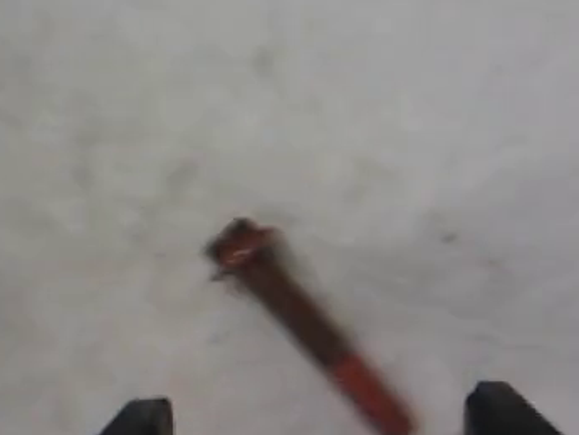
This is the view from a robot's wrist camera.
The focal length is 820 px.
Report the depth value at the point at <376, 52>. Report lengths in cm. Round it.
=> 21cm
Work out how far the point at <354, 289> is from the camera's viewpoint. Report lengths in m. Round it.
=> 0.21m
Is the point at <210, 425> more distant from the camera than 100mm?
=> Yep
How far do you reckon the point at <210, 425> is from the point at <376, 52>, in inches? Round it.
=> 4in
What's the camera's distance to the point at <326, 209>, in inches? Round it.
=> 8in
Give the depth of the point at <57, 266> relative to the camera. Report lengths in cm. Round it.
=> 21cm
